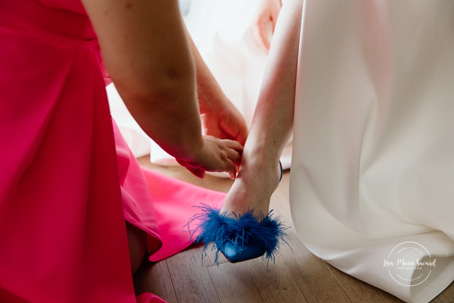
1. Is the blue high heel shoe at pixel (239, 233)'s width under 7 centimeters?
no
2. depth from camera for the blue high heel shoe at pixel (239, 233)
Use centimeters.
Somewhere near 126.4 centimeters.
